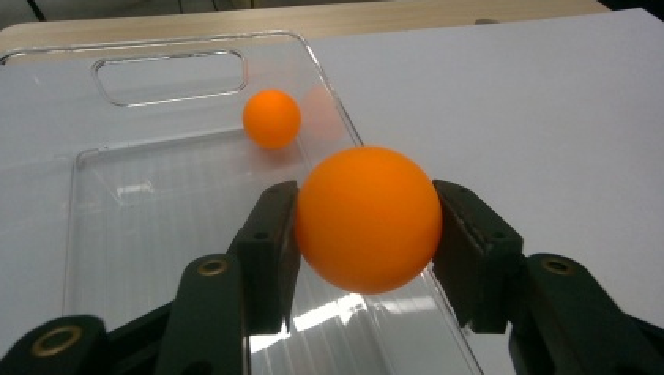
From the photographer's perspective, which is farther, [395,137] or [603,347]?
[395,137]

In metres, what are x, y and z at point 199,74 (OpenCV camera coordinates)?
(-0.115, -0.098, 0.295)

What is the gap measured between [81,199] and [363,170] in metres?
0.220

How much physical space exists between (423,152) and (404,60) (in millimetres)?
122

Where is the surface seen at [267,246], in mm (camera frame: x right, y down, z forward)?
(-13, 12, 71)

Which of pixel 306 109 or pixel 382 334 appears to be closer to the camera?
pixel 382 334

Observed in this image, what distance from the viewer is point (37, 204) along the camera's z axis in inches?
8.29

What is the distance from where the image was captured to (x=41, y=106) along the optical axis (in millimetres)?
253

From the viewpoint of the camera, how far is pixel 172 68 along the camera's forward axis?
0.295 m

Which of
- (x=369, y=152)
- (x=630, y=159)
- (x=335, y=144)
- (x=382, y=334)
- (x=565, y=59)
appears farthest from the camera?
(x=565, y=59)

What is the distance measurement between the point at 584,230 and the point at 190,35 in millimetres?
409

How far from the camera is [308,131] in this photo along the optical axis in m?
0.274

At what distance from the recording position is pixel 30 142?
0.235m

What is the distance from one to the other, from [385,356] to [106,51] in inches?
8.95

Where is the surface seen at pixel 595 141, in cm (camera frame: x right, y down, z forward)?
(24.4, -4.3, 31.5)

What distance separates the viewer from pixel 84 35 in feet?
1.117

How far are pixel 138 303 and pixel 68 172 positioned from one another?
0.108 meters

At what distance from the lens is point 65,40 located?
1.090 ft

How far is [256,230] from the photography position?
2.97 inches

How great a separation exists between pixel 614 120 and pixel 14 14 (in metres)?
2.007

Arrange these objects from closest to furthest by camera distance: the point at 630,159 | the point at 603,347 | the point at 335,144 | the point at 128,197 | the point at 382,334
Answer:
the point at 603,347 → the point at 382,334 → the point at 128,197 → the point at 335,144 → the point at 630,159

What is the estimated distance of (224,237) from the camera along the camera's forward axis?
0.214 meters

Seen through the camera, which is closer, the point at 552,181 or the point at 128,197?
the point at 128,197
